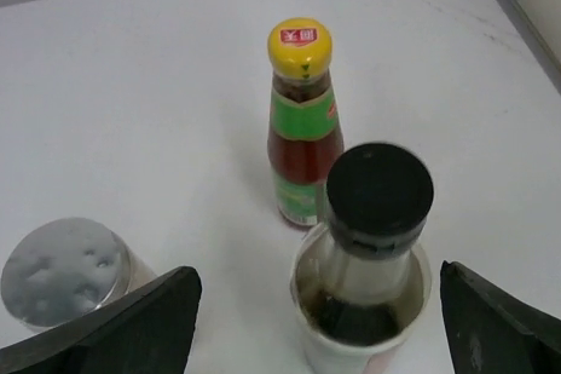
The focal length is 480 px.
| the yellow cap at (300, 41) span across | 31 millimeters |
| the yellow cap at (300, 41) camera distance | 236 millimeters |
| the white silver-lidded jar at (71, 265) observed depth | 224 millimeters |
